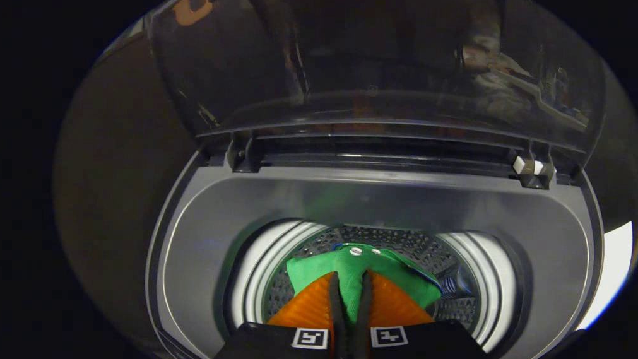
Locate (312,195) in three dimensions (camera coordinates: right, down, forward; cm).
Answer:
(-0.5, 1.4, 15.6)

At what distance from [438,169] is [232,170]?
6.34 inches

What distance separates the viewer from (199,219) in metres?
0.168

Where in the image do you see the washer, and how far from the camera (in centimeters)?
[377, 203], 14.2 centimeters

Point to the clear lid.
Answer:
(377, 52)

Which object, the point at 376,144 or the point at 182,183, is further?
the point at 182,183

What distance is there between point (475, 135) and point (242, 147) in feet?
0.594

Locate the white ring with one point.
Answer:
[257, 272]

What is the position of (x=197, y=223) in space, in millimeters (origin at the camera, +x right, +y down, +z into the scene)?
(-116, 44, 167)

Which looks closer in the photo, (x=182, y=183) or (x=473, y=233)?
(x=473, y=233)

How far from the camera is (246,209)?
191 mm

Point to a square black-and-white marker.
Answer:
(310,337)

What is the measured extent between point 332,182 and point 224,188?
0.101m

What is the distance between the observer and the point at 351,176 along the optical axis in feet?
0.431

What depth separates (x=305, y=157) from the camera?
0.524 ft

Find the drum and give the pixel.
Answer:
(395, 244)

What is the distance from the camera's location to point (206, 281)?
15.6 cm

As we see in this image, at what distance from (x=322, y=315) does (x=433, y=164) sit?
12.4 centimetres

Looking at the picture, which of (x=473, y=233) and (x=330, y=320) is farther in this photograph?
(x=473, y=233)

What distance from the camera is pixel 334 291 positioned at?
0.326ft

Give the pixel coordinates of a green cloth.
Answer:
(354, 269)

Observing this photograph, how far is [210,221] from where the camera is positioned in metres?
0.176

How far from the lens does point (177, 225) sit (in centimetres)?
15.0
